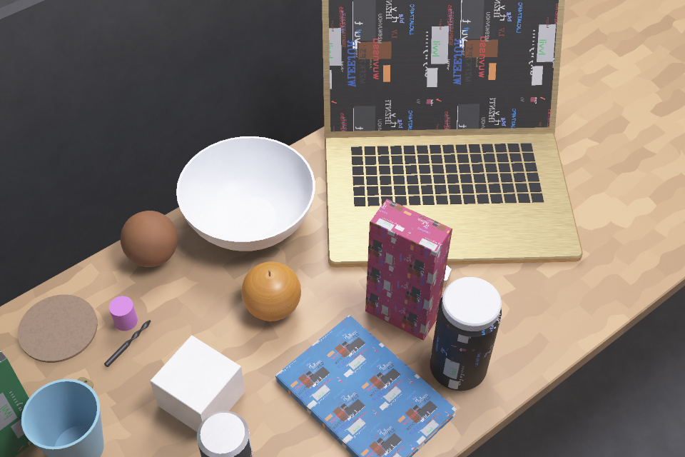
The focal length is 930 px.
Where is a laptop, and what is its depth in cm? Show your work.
Location: (447, 126)
Edge pixels: (325, 133), (554, 128)
Size in the image = sqrt((554 - 325)**2 + (133 - 128)**2) = 229 px
True size ~ 33.7 cm
Depth = focal length * true size / size in the image = 930 * 33.7 / 229 = 136.9 cm
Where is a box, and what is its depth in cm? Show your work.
Location: (406, 268)
Edge pixels: (367, 263), (444, 275)
Size in the image = sqrt((444 - 367)**2 + (275 - 263)**2) = 78 px
True size ~ 9.2 cm
Depth = focal length * true size / size in the image = 930 * 9.2 / 78 = 109.7 cm
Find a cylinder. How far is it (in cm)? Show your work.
Location: (123, 313)
Edge pixels: (118, 297), (129, 330)
Size in the image = sqrt((129 - 118)**2 + (330 - 297)**2) = 35 px
True size ~ 4.4 cm
Depth = focal length * true size / size in the image = 930 * 4.4 / 35 = 116.9 cm
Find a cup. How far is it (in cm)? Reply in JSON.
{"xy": [64, 420], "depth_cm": 107.2}
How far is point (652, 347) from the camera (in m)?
1.864
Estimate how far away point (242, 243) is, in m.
1.176
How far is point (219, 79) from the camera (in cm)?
150.4
